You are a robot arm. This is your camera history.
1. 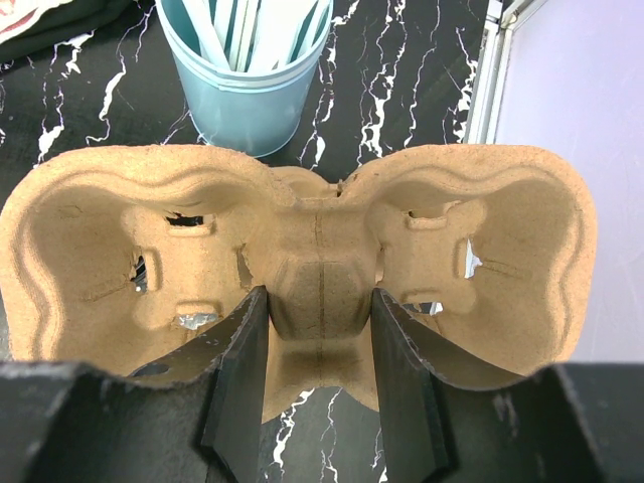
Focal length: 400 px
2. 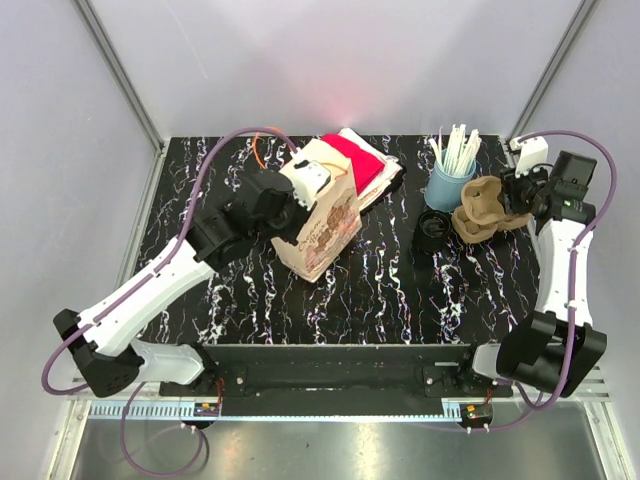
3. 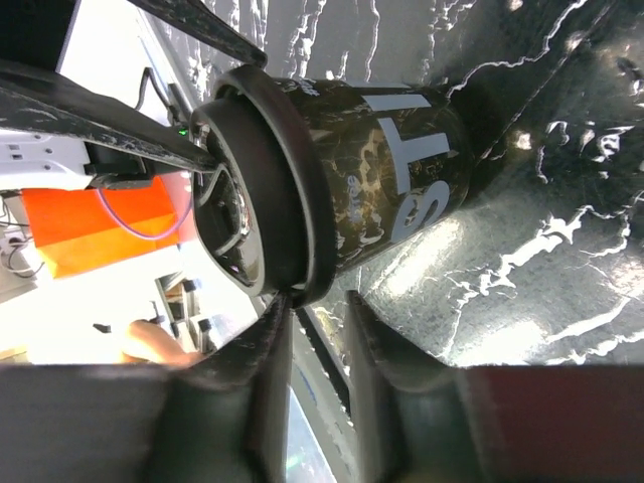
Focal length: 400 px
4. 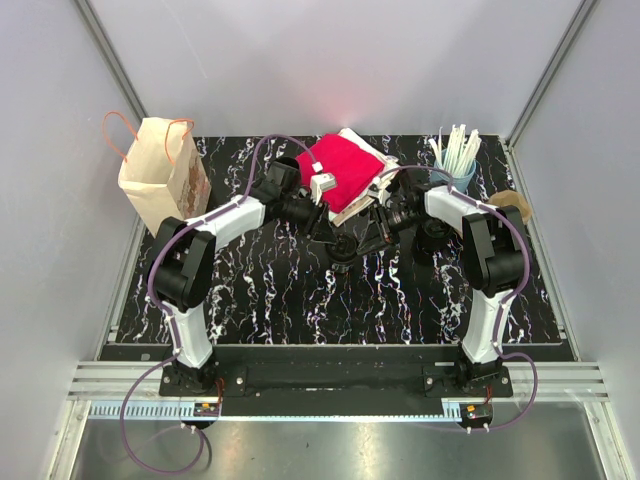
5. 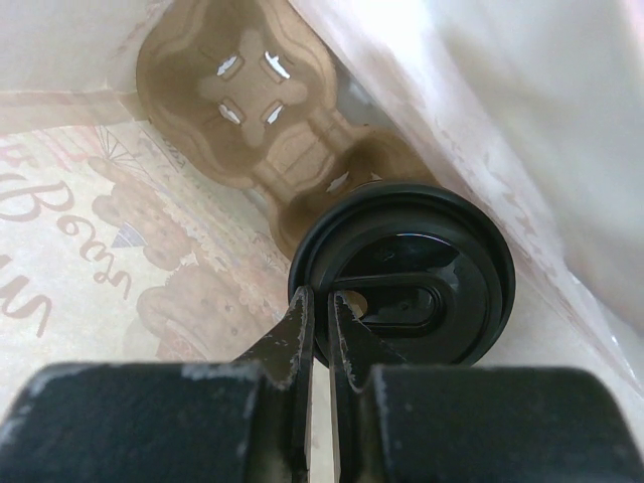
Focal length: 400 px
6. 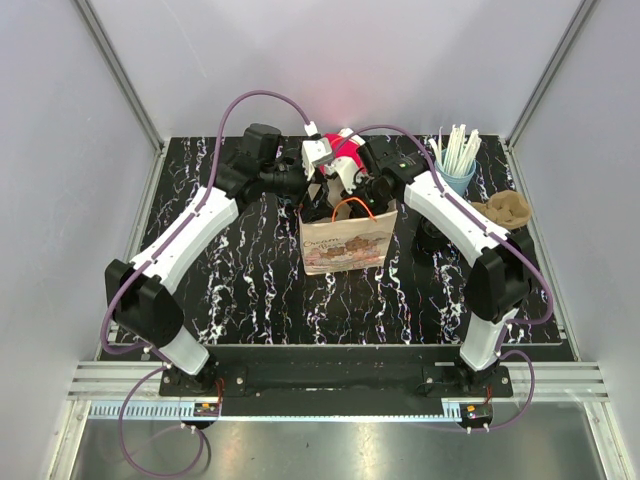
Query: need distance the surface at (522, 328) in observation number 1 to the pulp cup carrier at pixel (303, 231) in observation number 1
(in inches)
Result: 4.2 in
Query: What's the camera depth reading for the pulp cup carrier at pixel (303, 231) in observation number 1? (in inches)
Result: 5.3 in
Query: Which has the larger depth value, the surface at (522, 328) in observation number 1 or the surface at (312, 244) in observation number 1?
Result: the surface at (522, 328) in observation number 1
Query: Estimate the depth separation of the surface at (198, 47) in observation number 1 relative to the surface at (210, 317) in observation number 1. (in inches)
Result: 4.2 in
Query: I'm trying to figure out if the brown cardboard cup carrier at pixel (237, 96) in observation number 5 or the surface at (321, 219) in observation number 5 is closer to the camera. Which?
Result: the surface at (321, 219) in observation number 5
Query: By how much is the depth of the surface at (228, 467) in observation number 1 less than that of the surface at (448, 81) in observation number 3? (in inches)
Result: 4.1 in
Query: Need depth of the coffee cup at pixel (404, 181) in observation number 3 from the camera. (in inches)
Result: 5.5 in
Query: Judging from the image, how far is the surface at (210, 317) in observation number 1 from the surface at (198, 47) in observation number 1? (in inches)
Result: 8.4 in
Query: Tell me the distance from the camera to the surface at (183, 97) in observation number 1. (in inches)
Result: 14.6 in
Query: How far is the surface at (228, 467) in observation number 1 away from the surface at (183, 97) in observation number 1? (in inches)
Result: 14.6 in
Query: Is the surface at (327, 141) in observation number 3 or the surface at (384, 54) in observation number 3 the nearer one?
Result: the surface at (327, 141) in observation number 3
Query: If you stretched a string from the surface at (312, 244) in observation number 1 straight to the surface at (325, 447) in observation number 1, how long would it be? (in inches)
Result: 11.8 in
